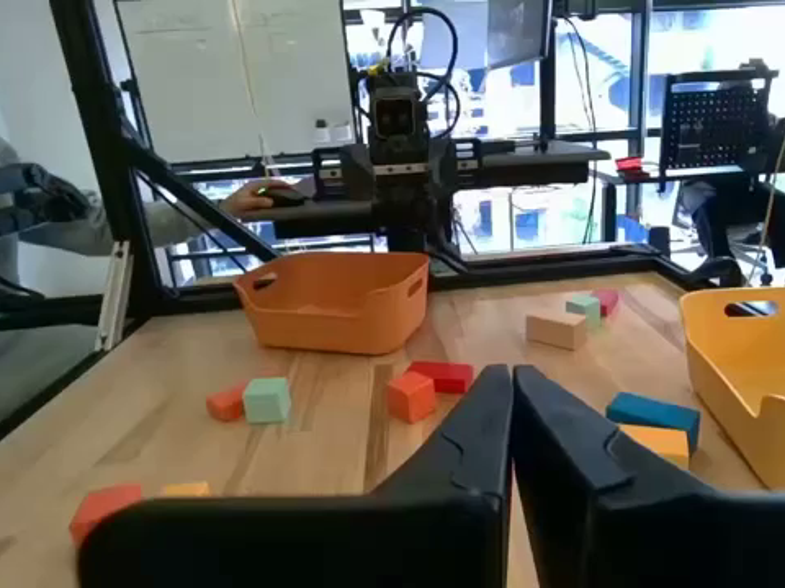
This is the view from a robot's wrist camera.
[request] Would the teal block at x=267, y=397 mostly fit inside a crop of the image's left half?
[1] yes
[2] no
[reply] [1] yes
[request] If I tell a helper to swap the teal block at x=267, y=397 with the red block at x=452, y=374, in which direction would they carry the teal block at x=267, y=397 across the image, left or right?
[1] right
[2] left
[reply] [1] right
